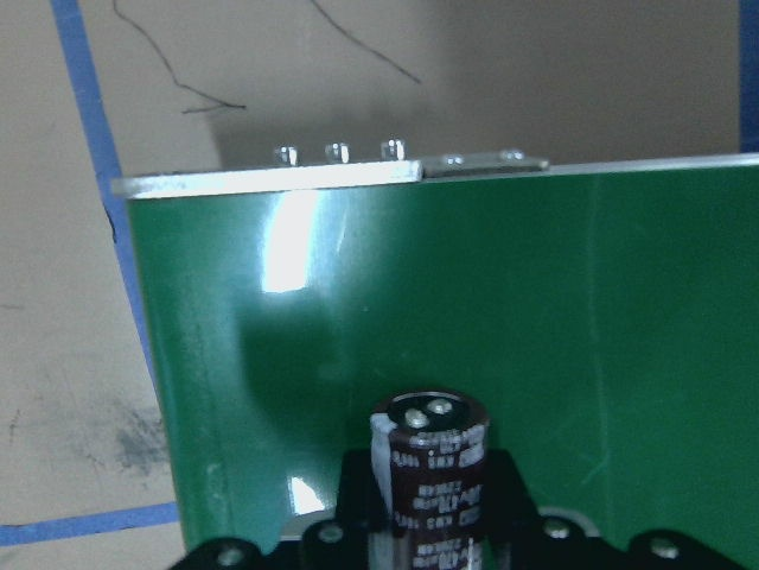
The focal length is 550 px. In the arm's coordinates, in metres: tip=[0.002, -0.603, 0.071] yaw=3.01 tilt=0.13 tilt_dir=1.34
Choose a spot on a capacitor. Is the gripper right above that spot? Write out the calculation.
Capacitor: at (435, 472)
Going straight down, the gripper lands at: (425, 484)
Error right in the picture ~ 0.000 m
Error up in the picture ~ 0.019 m
Picture right, in the arm's axes = (cos(yaw), sin(yaw)) = (cos(3.01), sin(3.01)) = (-0.991, 0.131)
Picture up, in the arm's axes = (-sin(yaw), cos(yaw)) = (-0.131, -0.991)
Move = error right * picture right + error up * picture up = 0.000 * (-0.991, 0.131) + 0.019 * (-0.131, -0.991) = (-0.002, -0.019) m
New position = tip + move = (0.002, -0.603) + (-0.002, -0.019) = (0.000, -0.622) m
Length of the move = sqrt((-0.002)**2 + (-0.019)**2) = 0.019 m
Lined up (within 0.02 m)? 0.019 < 0.02, so yes
